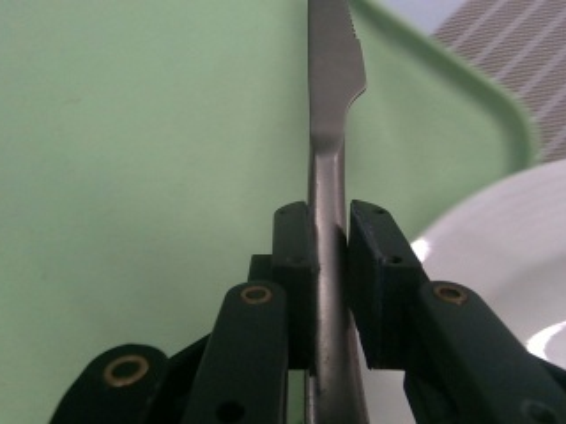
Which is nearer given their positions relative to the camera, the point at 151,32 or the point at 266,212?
the point at 266,212

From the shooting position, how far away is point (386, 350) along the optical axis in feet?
0.249

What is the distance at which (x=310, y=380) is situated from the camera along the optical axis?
86 mm

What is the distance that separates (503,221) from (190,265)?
4.97 inches

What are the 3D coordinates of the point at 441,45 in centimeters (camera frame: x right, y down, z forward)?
(7.2, -7.6, 17.3)

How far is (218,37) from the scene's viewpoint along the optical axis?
20.5 centimetres

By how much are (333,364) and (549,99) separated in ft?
0.530

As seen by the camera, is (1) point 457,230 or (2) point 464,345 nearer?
(2) point 464,345

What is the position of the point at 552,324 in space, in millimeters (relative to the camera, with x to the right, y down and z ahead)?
(98, 41, 135)

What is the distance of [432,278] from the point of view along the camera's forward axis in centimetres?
12.7

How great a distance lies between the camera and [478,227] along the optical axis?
0.127 metres

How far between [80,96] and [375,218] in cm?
18.6

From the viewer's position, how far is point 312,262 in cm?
7.9

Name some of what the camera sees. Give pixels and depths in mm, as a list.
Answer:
- metal table knife (329, 115): 117 mm
- green tray (98, 159): 196 mm

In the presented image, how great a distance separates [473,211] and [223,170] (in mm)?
110

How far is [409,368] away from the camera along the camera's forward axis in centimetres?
7.4

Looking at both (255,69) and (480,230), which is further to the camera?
(255,69)

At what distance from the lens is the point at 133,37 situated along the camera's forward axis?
21.3 centimetres
